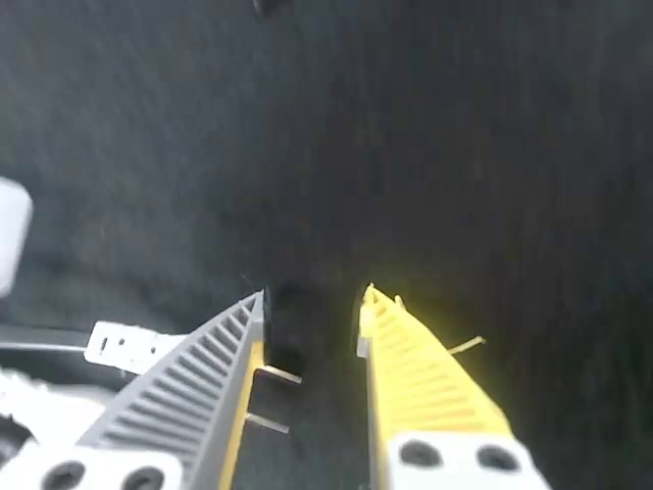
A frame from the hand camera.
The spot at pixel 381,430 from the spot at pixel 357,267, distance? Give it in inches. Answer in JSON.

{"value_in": 1.9}

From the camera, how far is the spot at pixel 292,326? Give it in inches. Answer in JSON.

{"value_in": 5.0}

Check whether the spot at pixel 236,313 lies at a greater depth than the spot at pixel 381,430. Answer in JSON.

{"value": true}

